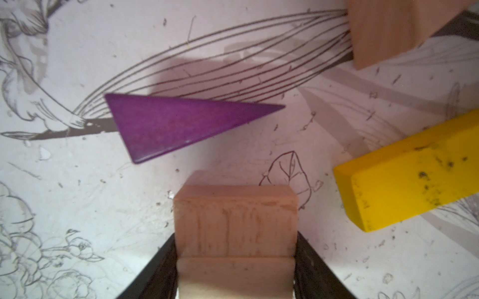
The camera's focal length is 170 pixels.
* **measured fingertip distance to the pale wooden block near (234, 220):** 0.024 metres
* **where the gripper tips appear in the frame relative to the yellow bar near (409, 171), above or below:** below
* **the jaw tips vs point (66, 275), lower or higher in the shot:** higher
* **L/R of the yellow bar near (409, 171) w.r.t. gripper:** right
